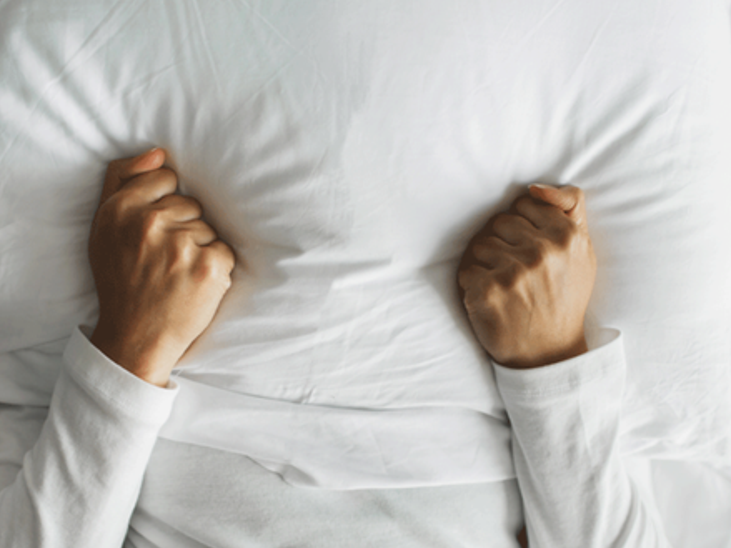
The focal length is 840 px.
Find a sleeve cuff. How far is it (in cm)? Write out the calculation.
Pixel: (565, 372)
Edges: (500, 393), (623, 353)
Span in the image = sqrt((623 - 500)^2 + (393 - 353)^2) = 129 px
True span ≈ 8.2 cm
Depth = focal length * true span / span in the image = 840 * 8.2 / 129 = 53.4 cm
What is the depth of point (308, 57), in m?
0.469
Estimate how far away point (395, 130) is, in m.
0.476
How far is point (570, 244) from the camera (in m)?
0.511
